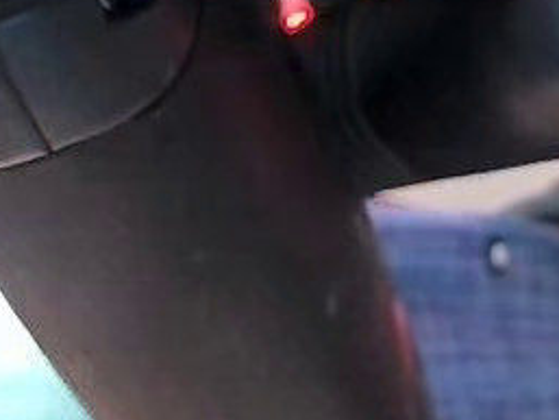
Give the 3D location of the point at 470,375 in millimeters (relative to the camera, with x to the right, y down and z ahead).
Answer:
(69, 59, 239)

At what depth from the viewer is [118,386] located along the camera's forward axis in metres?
0.077

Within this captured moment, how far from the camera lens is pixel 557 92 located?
58 millimetres

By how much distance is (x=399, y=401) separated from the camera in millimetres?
83

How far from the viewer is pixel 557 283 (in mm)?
271

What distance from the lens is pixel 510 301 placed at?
25.6cm

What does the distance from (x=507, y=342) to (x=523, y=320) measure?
13mm

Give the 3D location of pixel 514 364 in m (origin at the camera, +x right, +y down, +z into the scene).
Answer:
(0.089, 0.058, 0.250)

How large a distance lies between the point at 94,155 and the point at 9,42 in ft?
0.039

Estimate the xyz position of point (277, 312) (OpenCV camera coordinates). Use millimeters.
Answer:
(0, 10, 70)

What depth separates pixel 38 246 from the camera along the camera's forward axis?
0.067 meters

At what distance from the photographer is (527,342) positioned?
10.07 inches

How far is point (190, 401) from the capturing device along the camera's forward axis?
0.077m

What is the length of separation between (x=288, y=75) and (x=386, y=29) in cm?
1.2

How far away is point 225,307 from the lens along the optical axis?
0.229ft

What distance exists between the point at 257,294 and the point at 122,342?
1.6 centimetres
